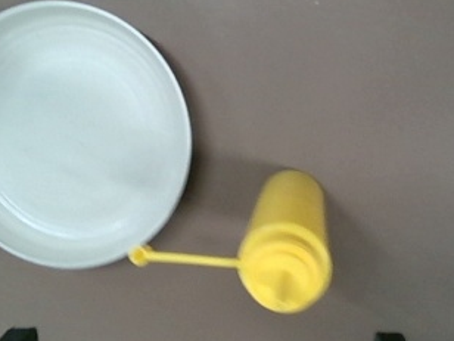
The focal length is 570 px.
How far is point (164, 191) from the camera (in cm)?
42.5
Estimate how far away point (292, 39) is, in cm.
41.6
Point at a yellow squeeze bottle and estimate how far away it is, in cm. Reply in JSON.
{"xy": [286, 238], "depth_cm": 29.0}
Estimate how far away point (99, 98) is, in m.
0.430
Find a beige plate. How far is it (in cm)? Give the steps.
Pixel: (62, 130)
Edges: (1, 12), (123, 256)
Apparent span = √((123 - 1)² + (256 - 12)²) = 273 px
Physical span ≈ 20.0 cm
Distance from the camera = focal length × physical span / apparent span = 570 × 20.0 / 273 = 41.8 cm
